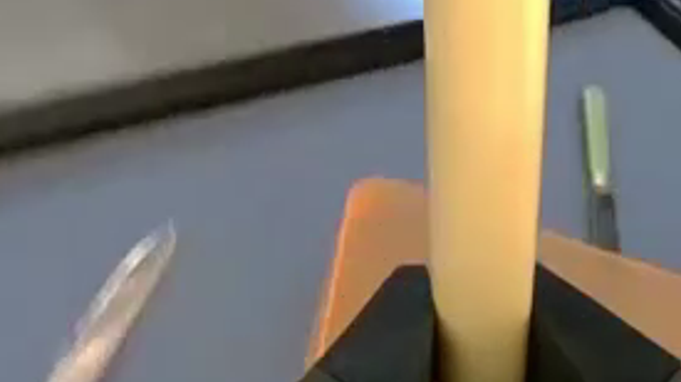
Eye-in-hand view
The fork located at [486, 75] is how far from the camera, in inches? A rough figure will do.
approx. 3 inches
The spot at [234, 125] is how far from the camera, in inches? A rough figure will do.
approx. 18 inches
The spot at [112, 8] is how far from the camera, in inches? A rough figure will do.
approx. 73 inches
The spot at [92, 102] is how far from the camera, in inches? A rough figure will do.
approx. 16 inches
